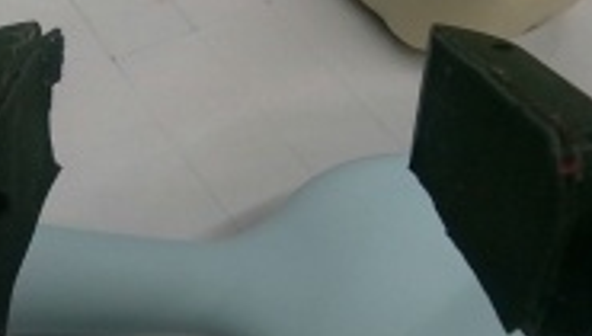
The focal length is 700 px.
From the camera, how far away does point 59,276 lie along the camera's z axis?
0.459 ft

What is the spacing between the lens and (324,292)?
0.145m

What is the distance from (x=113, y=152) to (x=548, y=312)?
0.135m

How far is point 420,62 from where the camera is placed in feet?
0.784

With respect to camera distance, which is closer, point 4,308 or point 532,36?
point 4,308

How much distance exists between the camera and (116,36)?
0.217 metres

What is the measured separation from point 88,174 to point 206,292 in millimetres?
63

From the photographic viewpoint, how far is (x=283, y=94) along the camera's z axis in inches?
8.60

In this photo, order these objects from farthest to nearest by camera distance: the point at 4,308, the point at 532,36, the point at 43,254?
1. the point at 532,36
2. the point at 43,254
3. the point at 4,308

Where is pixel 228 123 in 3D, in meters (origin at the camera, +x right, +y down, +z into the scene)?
(-0.021, -0.014, 0.208)

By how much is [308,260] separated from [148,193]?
6.0 cm

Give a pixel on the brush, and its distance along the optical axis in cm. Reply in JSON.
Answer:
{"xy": [385, 315], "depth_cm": 14.3}

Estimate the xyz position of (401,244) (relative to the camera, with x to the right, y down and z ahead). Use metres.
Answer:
(0.021, 0.016, 0.151)

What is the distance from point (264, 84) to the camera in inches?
8.62

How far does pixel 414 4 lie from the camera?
0.223 m

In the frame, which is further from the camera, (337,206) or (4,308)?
(337,206)

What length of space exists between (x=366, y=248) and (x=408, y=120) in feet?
0.271

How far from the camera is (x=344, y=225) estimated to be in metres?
0.153
